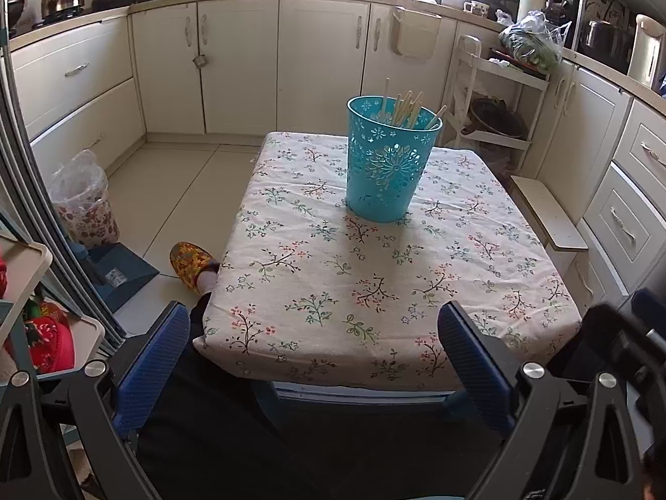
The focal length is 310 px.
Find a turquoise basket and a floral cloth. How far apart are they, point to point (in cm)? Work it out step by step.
Turquoise basket: at (387, 159), depth ≈ 38.4 cm
Floral cloth: at (323, 295), depth ≈ 34.6 cm
Offset across the image ≈ 18.4 cm
Depth offset = 38.4 − 34.6 = 3.8 cm
Total distance = √(offset across the image² + depth offset²) = √(18.4² + 3.8²) = 18.8 cm
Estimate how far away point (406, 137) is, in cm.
35.8
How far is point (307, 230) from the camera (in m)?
0.432
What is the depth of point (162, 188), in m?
1.218
